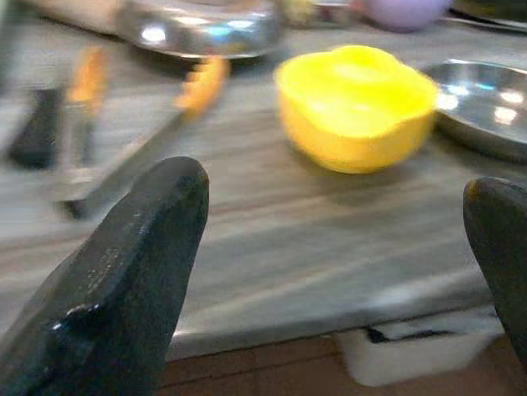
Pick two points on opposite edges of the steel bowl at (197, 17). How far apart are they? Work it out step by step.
True size ~ 15.2 cm
Edge pixels: (117, 17), (280, 17)
Apparent size = 280 - 117 = 163 px
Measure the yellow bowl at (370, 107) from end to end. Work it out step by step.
True size ~ 10.3 cm
Edge pixels: (282, 120), (436, 98)
Apparent size = sqrt((436 - 282)**2 + (120 - 98)**2) = 156 px
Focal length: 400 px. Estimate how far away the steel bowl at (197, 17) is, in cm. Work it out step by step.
Distance from the camera = focal length * true size / apparent size = 400 * 15.2 / 163 = 37.3 cm
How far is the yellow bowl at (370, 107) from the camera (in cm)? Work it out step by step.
Distance from the camera = focal length * true size / apparent size = 400 * 10.3 / 156 = 26.4 cm
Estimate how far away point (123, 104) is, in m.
0.312
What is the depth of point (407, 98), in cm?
28.6
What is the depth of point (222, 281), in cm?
19.4
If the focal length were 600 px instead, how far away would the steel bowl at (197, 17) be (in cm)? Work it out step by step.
Distance from the camera = focal length * true size / apparent size = 600 * 15.2 / 163 = 56.0 cm
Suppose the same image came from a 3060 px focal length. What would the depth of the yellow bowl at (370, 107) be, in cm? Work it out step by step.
Distance from the camera = focal length * true size / apparent size = 3060 * 10.3 / 156 = 202.0 cm
